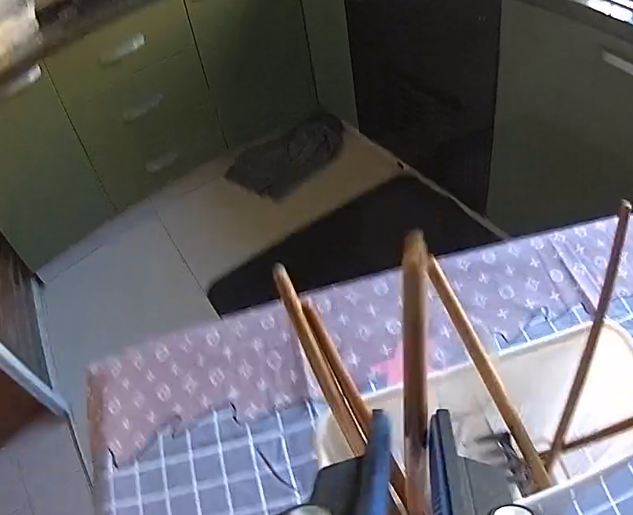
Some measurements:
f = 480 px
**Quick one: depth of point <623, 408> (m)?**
0.17

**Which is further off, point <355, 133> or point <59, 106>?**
point <355, 133>

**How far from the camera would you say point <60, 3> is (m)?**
1.47

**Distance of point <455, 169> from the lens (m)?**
1.35

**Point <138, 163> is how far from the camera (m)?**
1.63

